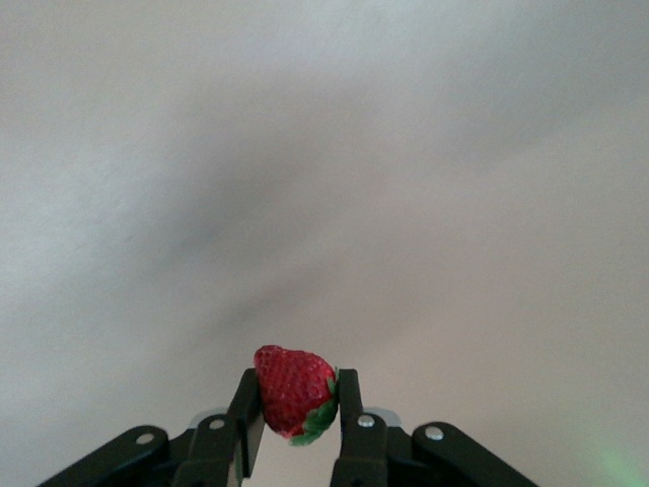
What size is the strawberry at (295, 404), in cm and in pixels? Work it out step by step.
Real size: about 3.2 cm
Opposite edges: (295, 350), (295, 444)
Apparent size = 444 - 350 = 94 px
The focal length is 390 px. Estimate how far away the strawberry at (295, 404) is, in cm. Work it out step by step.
Distance from the camera = focal length * real size / apparent size = 390 * 3.2 / 94 = 13.3 cm
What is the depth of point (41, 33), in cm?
25.0
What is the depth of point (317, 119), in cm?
27.7
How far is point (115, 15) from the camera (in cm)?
24.6
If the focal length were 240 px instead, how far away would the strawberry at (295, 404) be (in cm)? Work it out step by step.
Distance from the camera = focal length * real size / apparent size = 240 * 3.2 / 94 = 8.2 cm
